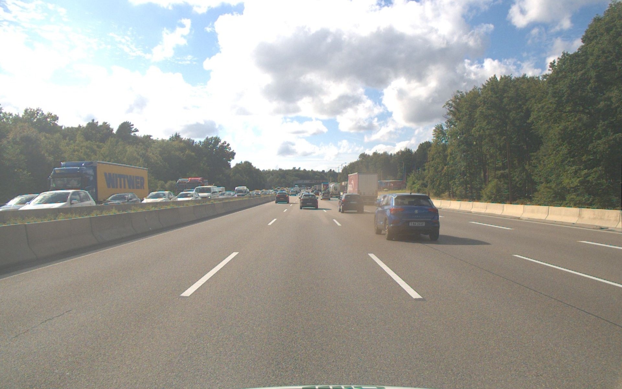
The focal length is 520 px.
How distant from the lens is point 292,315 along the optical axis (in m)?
6.62

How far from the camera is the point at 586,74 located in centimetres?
5475

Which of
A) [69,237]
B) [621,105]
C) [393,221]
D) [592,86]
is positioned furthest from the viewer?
[592,86]

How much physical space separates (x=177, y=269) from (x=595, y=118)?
2131 inches

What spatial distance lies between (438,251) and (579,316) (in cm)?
756

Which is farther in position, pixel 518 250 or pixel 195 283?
pixel 518 250

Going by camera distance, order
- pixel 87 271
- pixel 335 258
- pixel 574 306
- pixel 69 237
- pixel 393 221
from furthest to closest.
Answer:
1. pixel 393 221
2. pixel 69 237
3. pixel 335 258
4. pixel 87 271
5. pixel 574 306

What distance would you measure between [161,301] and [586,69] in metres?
58.9

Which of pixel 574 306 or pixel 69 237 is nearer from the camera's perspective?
pixel 574 306

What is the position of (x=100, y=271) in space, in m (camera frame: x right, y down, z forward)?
(-4.23, 1.50, 10.26)

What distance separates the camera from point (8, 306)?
23.2ft

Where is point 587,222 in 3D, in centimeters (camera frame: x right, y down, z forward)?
(1366, 148, 2637)

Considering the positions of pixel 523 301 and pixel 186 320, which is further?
pixel 523 301

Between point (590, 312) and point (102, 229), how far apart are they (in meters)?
13.6

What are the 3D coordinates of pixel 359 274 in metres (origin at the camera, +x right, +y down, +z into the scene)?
(0.83, 1.52, 10.05)

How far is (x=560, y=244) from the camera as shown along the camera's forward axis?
16.2 metres

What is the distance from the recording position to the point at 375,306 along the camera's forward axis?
7.22m

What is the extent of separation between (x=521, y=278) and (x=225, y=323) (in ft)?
19.4

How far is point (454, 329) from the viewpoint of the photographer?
5.97 meters

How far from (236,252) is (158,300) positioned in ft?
20.3

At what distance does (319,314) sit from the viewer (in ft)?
21.8

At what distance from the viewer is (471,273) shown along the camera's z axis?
1005cm

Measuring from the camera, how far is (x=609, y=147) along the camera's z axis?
49.9m
